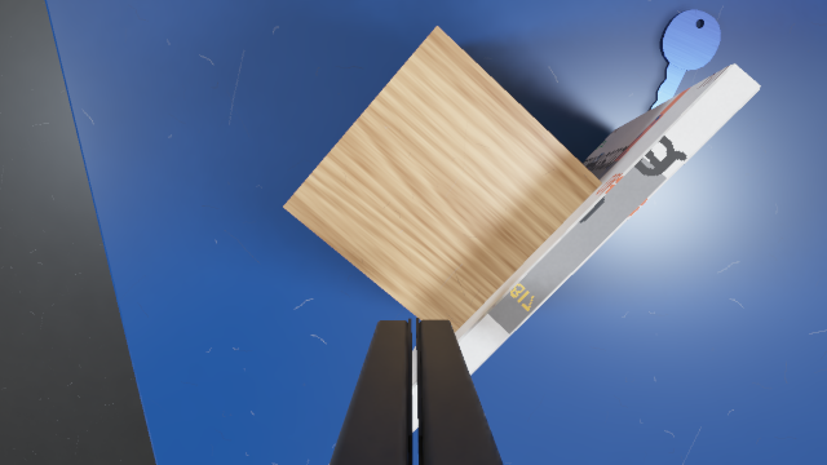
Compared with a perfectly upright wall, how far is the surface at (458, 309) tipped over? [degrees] 90 deg
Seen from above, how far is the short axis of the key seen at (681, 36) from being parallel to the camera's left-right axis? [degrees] 16 deg
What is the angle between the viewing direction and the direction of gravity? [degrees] 15 deg
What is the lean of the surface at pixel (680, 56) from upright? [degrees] 90 deg
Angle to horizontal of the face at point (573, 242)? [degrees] 15 deg
